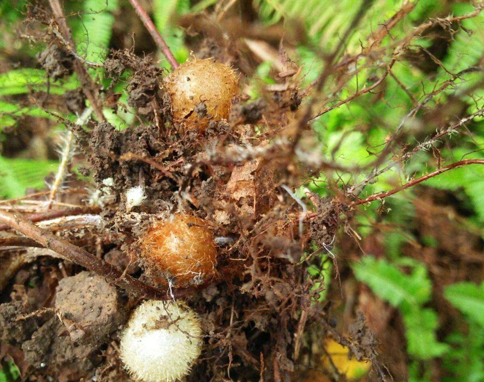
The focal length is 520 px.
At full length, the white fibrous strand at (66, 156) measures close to 29 millimeters.
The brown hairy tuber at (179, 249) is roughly 17 millimeters across.
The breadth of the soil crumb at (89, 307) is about 17 millimeters.
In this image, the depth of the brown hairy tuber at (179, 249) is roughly 114 millimeters.
